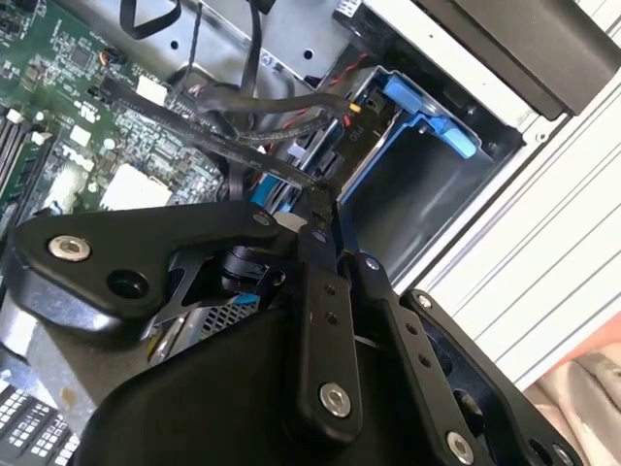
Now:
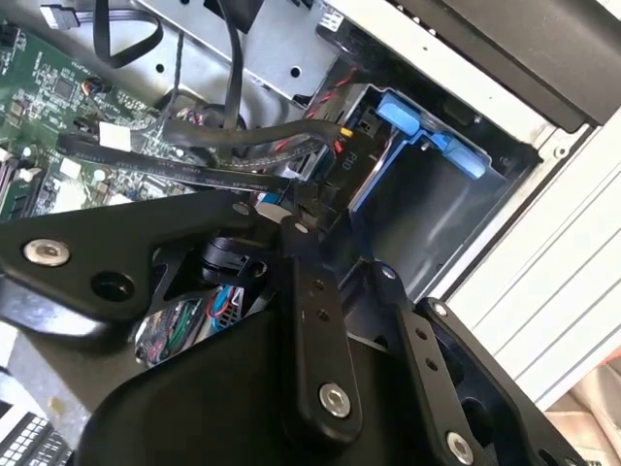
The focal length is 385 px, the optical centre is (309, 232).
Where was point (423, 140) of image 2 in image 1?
[421, 124]
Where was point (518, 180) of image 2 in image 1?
[503, 161]
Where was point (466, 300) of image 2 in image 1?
[449, 287]
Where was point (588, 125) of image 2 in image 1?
[566, 114]
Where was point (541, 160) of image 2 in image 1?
[525, 143]
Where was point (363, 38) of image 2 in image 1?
[376, 24]
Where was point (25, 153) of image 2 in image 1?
[38, 118]
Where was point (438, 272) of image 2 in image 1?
[426, 243]
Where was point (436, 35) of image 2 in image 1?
[441, 25]
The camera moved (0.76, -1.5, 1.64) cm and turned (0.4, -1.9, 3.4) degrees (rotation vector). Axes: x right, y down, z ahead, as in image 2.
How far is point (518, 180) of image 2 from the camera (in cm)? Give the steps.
Same point in image 1: (503, 161)
Lens distortion: small
With the camera's turn undone = (503, 161) rotated by (-0.4, 1.9, -3.4) degrees = (514, 151)
Disparity in y = 151 − 180 = -29 px
Pixels from centre = 151 − 232 = -81 px
Depth = (focal length × move down − pixels from centre × move ahead) / disparity = (385 × (-1.5) − (-81) × 1.64) / (-29) = (-577.5 − (-132.84)) / (-29) = -444.66 / (-29) = 15.3 cm
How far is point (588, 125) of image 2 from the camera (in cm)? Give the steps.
Same point in image 1: (566, 114)
Lens distortion: small
With the camera's turn undone = (566, 114) rotated by (-0.4, 1.9, -3.4) degrees = (577, 99)
Disparity in y = 99 − 125 = -26 px
Pixels from centre = 99 − 232 = -133 px
Depth = (focal length × move down − pixels from centre × move ahead) / disparity = (385 × (-1.5) − (-133) × 1.64) / (-26) = (-577.5 − (-218.12)) / (-26) = -359.38 / (-26) = 13.8 cm
